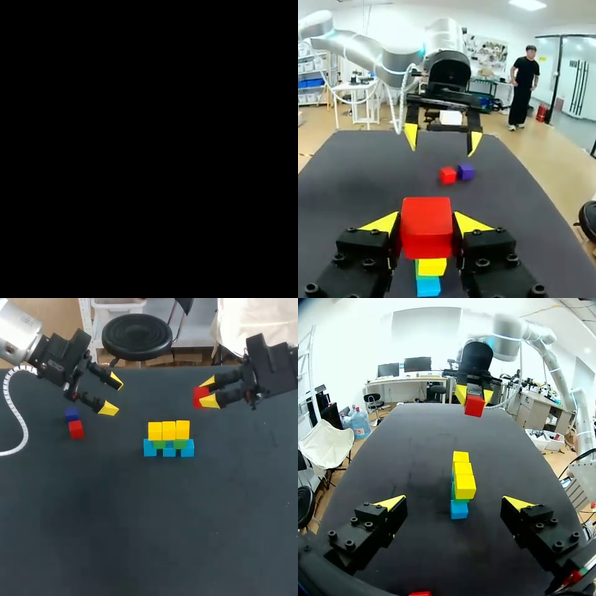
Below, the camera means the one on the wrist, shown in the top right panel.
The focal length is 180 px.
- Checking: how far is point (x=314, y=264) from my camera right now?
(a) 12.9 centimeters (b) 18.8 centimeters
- b
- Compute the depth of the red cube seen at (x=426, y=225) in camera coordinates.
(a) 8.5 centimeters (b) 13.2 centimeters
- a
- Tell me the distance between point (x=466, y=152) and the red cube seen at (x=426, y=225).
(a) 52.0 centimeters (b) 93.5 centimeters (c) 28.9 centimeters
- a
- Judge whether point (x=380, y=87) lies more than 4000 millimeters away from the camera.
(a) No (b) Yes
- a
